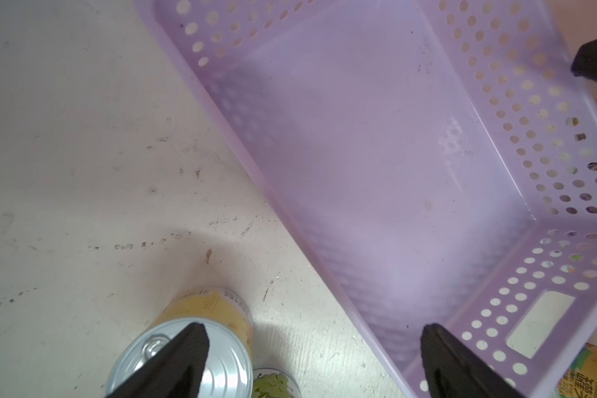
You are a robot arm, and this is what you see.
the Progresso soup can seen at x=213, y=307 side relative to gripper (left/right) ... left
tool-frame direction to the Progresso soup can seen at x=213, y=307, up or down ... down
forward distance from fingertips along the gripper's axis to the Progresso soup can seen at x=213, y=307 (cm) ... 4.5
